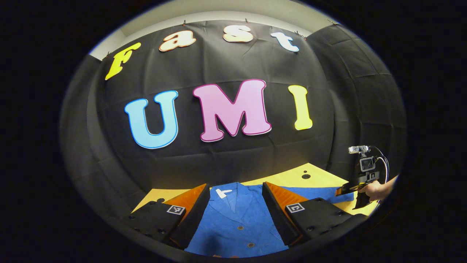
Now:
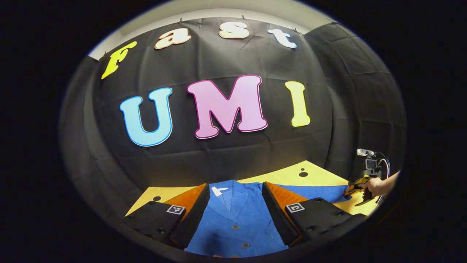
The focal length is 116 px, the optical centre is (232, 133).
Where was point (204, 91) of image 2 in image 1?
[210, 95]
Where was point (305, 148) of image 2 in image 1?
[308, 151]
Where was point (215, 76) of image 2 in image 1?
[221, 80]
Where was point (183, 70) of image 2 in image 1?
[189, 73]
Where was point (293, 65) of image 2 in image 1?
[295, 68]
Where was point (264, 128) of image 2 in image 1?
[268, 132]
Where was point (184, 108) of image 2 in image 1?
[189, 111]
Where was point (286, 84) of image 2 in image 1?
[290, 88]
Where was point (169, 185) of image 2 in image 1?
[173, 187]
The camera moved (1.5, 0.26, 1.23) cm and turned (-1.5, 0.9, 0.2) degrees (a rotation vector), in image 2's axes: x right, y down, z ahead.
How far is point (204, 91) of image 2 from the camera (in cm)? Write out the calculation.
Match in image 1: (210, 95)
Lens distortion: too large to triangulate
Depth by eye ≈ 51.5 cm
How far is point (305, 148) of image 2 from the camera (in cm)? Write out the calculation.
Match in image 1: (308, 151)
Lens distortion: too large to triangulate
Depth by eye ≈ 70.7 cm
